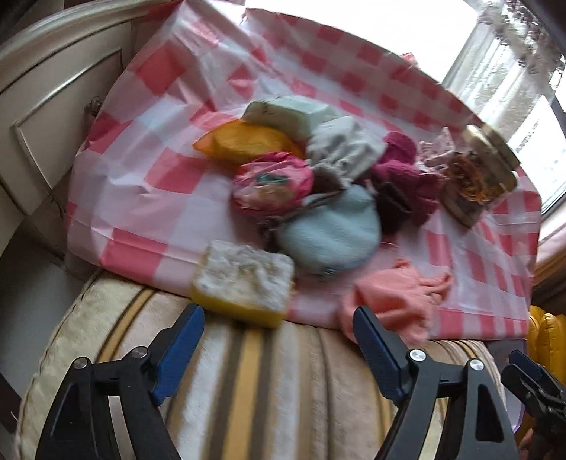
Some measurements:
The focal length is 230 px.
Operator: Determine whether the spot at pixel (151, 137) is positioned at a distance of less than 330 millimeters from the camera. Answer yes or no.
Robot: yes
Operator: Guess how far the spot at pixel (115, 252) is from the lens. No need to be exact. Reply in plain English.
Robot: The spot at pixel (115, 252) sits 155 millimeters from the camera.
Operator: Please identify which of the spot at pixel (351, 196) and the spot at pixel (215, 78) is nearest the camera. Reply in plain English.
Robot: Between the spot at pixel (351, 196) and the spot at pixel (215, 78), the one closer to the camera is the spot at pixel (351, 196).
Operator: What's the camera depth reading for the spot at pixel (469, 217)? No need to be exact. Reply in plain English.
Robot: The estimated depth of the spot at pixel (469, 217) from the camera is 303 millimeters.
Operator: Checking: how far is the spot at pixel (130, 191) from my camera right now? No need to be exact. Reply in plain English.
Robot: From where the picture was taken, the spot at pixel (130, 191) is about 180 millimeters away.
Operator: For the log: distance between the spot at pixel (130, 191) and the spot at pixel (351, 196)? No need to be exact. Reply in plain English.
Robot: The spot at pixel (130, 191) and the spot at pixel (351, 196) sit about 214 millimeters from each other.
